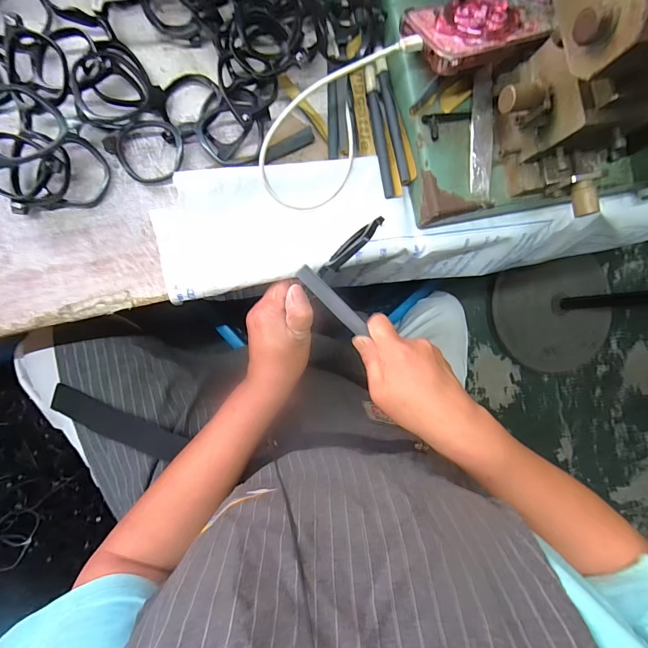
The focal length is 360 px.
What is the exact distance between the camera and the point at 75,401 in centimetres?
40.5

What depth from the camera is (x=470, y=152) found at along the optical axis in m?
0.317

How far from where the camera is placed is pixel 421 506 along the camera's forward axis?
22.2 centimetres

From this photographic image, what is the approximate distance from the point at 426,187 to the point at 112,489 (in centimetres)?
45.5

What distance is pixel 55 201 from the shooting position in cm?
29.4

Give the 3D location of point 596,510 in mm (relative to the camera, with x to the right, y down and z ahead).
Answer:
(213, 145, 278)

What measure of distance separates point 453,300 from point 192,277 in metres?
0.495

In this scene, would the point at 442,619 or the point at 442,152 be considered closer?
the point at 442,619

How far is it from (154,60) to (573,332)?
1345mm

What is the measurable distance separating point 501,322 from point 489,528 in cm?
108.0

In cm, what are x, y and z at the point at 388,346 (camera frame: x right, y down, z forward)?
(5.3, 1.8, 29.2)

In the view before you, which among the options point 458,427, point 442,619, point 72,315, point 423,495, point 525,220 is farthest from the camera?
point 525,220

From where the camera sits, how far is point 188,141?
1.031 feet

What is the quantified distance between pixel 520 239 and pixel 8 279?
48.5 centimetres

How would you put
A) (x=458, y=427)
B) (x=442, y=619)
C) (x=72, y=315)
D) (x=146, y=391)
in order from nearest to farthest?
(x=442, y=619)
(x=458, y=427)
(x=72, y=315)
(x=146, y=391)

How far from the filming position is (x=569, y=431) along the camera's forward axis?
1.242 m

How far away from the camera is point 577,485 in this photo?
0.929 feet

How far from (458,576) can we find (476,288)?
1.096 metres

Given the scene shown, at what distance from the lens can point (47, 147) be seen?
0.889 ft

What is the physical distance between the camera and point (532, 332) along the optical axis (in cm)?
117.9

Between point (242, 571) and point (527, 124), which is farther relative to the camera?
point (527, 124)

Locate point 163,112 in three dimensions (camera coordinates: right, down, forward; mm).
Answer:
(-140, -184, 311)

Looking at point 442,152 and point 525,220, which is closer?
point 442,152
